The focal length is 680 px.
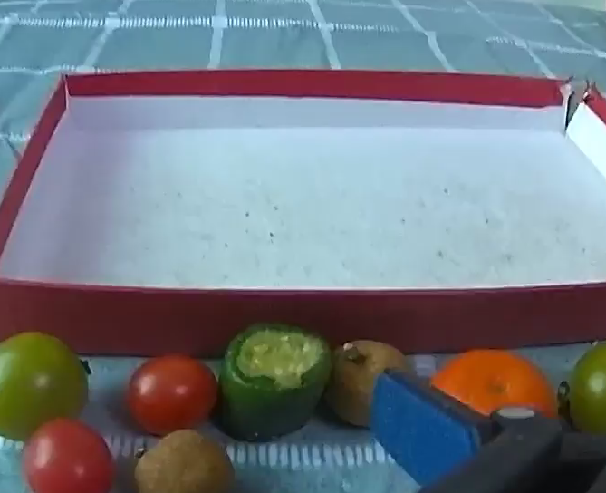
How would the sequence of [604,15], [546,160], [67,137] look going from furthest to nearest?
1. [604,15]
2. [546,160]
3. [67,137]

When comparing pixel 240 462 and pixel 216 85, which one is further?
pixel 216 85

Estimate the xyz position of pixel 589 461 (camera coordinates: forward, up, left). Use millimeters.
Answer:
(93, -32, -45)

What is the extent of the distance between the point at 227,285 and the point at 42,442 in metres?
0.112

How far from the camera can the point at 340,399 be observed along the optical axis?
21.0 cm

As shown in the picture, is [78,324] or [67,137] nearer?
[78,324]

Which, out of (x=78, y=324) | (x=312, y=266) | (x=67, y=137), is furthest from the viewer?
(x=67, y=137)

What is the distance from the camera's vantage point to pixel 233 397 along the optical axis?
20.0 cm

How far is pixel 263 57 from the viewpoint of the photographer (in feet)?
1.604

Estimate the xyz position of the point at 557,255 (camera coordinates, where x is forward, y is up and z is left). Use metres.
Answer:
(0.308, -0.005, -0.123)

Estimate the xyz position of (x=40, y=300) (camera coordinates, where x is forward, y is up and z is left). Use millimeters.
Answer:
(212, -19, 87)

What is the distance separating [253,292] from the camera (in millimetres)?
217

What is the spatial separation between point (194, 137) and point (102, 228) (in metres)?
0.096

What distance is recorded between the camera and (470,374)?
200 mm

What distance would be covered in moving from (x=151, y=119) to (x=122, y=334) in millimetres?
182

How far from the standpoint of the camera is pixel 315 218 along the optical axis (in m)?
0.312

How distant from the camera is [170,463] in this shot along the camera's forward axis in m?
0.174

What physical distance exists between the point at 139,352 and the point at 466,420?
0.146 metres

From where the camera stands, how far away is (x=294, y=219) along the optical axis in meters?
0.311

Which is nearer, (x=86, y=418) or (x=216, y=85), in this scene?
(x=86, y=418)

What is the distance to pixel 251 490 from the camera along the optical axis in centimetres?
19.2

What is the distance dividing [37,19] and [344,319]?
17.80 inches

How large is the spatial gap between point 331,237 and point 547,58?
35.8cm
